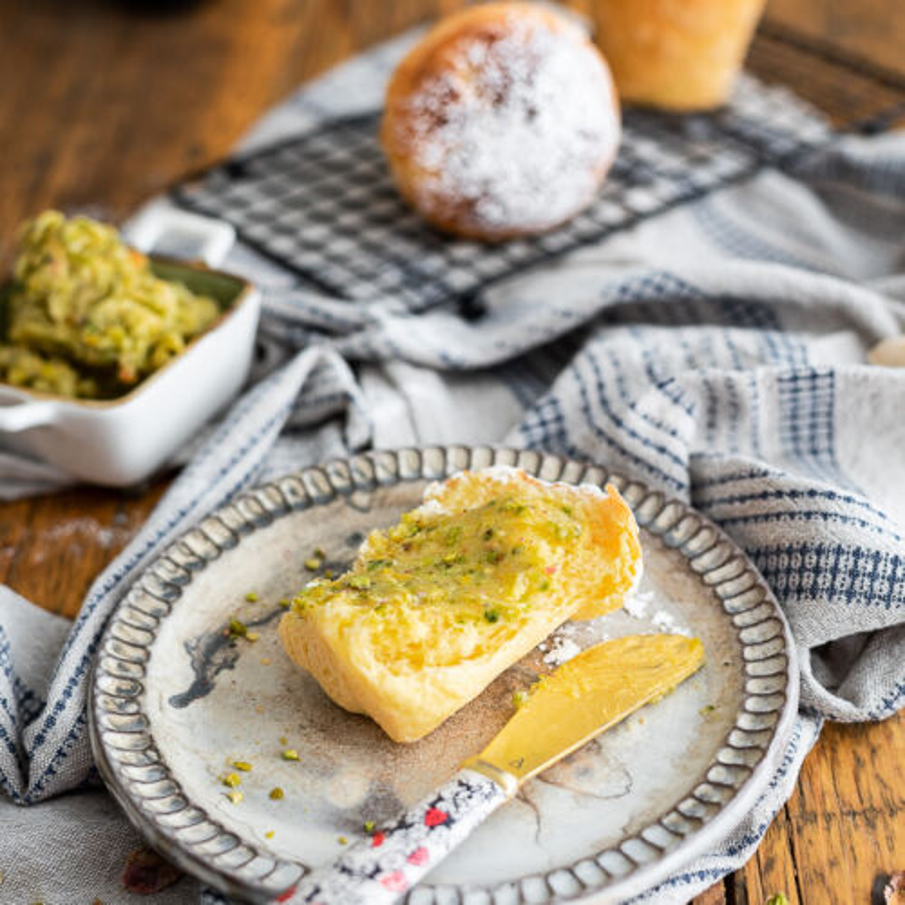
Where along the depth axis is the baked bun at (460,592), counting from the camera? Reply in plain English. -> Relative to the camera, the baked bun at (460,592) sits at a depth of 45.0 centimeters.
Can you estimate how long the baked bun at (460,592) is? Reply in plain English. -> From one end to the other, the baked bun at (460,592) is roughly 8.5 centimeters.
